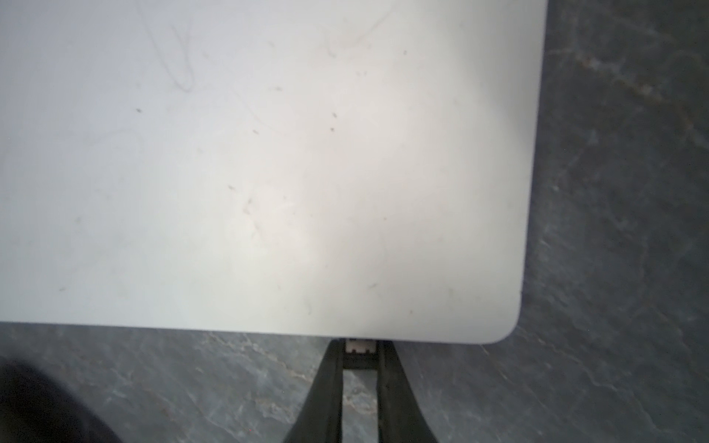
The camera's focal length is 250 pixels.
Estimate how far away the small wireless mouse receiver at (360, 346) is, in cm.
8.9
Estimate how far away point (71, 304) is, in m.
0.096
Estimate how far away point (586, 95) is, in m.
0.072
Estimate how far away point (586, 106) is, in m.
0.073
